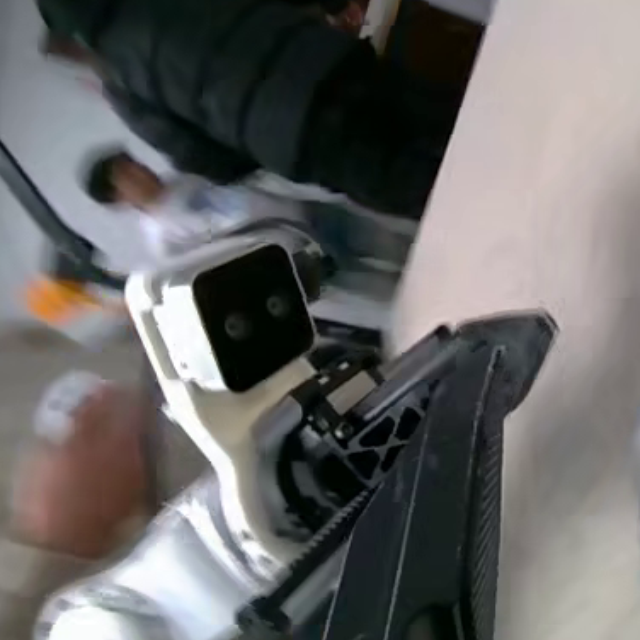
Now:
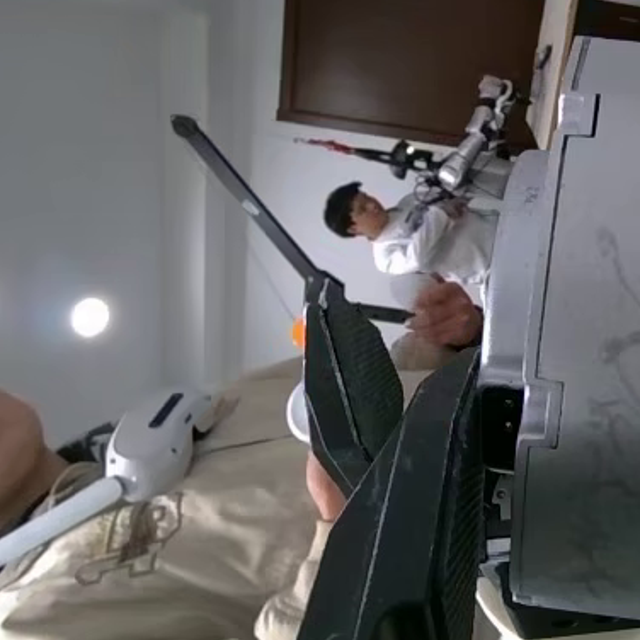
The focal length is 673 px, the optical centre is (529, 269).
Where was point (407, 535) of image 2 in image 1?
on the gripper
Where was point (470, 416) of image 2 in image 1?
on the gripper
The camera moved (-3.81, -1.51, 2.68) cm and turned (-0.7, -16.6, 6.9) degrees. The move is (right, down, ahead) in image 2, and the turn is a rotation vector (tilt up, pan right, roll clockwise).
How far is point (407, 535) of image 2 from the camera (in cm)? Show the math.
Same point in image 1: it moves with the camera, so can't triangulate
Depth by eye ≈ 6.3 cm
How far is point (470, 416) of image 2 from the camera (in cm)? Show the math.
Same point in image 1: it moves with the camera, so can't triangulate
Depth by eye ≈ 7.7 cm
